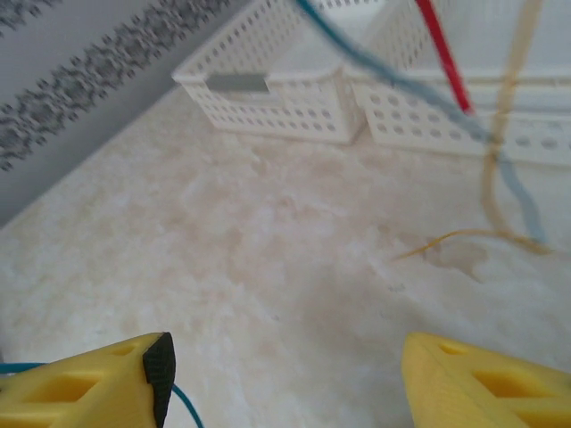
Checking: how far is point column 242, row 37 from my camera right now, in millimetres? Maybe 446 millimetres.
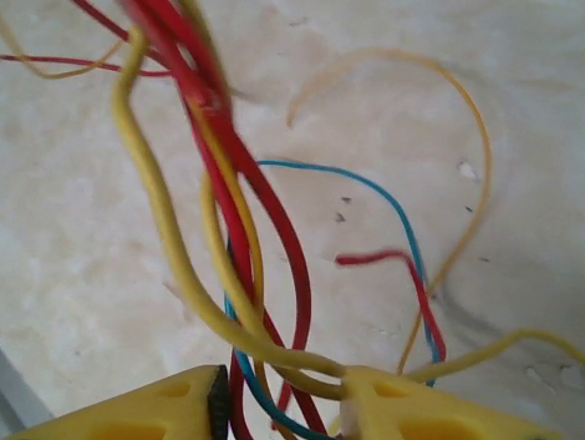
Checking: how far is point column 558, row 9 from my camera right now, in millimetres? Maybe 205 millimetres.
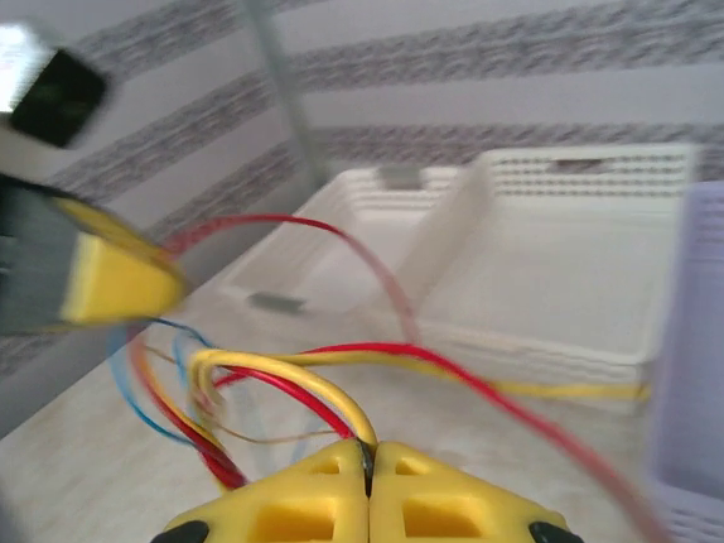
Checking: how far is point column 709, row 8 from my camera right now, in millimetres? Maybe 463 millimetres.
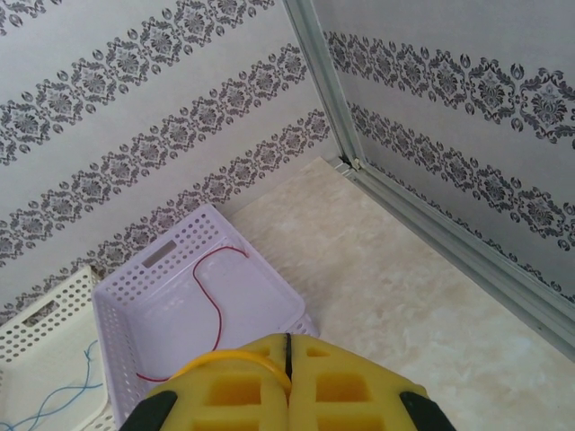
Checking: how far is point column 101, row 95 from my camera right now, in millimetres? Maybe 546 millimetres.
